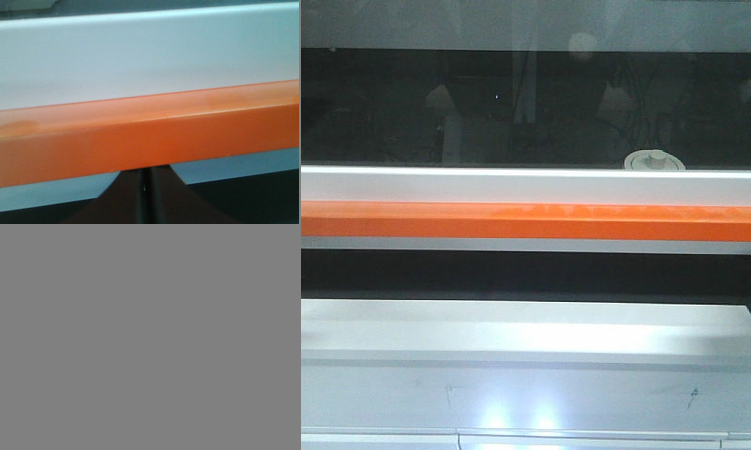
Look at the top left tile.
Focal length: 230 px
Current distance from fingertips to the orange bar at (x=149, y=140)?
Approx. 37 mm
